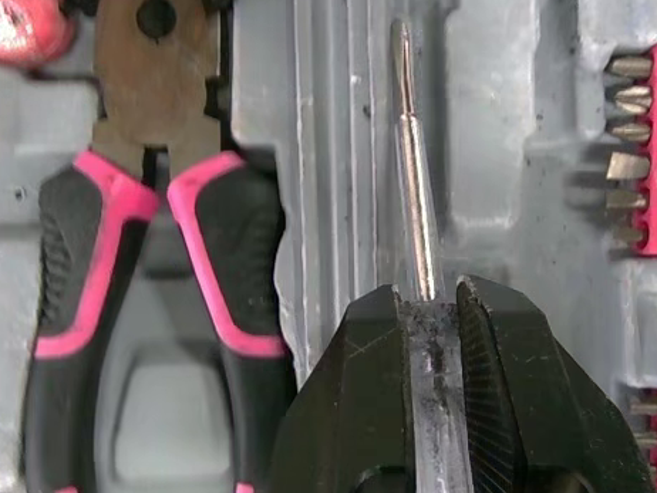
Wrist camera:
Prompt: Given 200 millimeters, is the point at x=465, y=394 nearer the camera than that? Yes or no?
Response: yes

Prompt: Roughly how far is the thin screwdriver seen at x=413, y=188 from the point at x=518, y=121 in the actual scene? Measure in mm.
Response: 29

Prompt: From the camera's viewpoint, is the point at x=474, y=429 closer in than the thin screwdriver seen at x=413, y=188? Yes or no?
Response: yes

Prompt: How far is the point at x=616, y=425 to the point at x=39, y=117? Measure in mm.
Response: 124

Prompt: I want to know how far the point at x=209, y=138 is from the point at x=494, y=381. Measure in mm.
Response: 79

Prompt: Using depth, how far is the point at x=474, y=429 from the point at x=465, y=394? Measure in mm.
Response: 9

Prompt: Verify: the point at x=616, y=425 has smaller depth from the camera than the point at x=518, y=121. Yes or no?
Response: yes

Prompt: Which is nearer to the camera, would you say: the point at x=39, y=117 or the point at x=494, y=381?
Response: point at x=494, y=381

